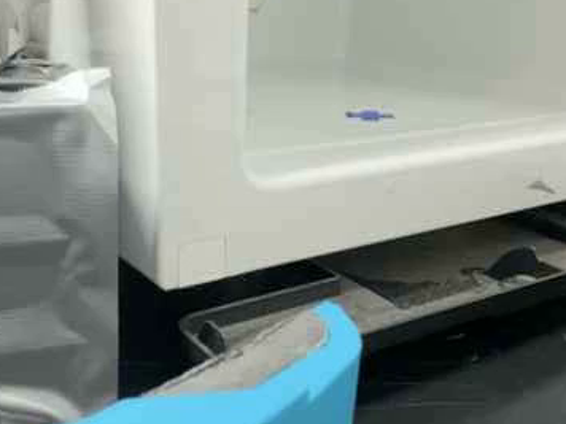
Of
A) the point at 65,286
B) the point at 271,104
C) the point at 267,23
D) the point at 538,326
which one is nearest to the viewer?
the point at 65,286

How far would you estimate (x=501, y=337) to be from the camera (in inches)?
11.49

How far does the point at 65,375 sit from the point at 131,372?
32 millimetres

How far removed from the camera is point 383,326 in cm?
24.6

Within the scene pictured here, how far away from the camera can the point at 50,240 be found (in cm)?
20.1

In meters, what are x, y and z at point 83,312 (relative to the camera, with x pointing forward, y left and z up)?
(0.211, 0.062, -0.031)

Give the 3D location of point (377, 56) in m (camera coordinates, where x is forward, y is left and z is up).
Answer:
(0.545, -0.072, 0.120)

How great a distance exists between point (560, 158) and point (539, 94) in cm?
9.6

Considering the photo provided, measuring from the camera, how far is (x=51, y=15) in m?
0.265

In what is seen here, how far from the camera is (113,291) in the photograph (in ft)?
0.695

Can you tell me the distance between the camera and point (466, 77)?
0.473 metres

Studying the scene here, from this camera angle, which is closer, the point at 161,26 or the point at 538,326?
the point at 161,26

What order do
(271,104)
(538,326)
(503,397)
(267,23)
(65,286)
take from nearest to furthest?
(65,286)
(503,397)
(538,326)
(271,104)
(267,23)

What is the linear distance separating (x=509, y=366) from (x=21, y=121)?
199mm

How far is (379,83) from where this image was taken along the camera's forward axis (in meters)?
0.480

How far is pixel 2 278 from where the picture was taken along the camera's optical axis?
20.0 centimetres

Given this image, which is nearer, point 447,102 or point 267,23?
point 447,102

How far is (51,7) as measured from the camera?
0.868ft

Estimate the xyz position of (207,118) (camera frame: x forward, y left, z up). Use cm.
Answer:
(22.4, 2.5, 3.1)

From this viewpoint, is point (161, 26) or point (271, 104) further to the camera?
point (271, 104)

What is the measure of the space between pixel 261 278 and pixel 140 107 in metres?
0.090

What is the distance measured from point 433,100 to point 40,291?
0.286 meters
